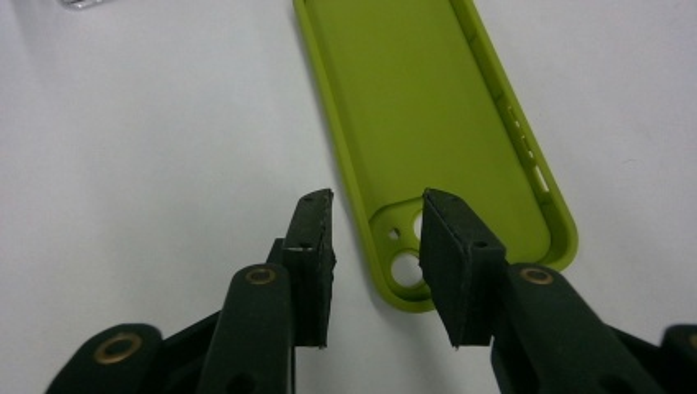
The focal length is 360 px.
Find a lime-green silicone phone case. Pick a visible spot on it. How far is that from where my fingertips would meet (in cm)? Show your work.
Where the fingertips would meet: pixel (375, 224), depth ≈ 11.2 cm
Lime-green silicone phone case: pixel (429, 127), depth ≈ 15.1 cm
Forward = object depth − fingertip depth = 15.1 − 11.2 = 3.9 cm
Right of the fingertips ≈ 2.6 cm
Down from the fingertips ≈ -3.8 cm
Distance = √(forward² + right² + down²) = √(3.9² + 2.6² + (-3.8)²) = 6.0 cm
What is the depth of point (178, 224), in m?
0.135
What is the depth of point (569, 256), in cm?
13.5
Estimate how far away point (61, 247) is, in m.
0.131
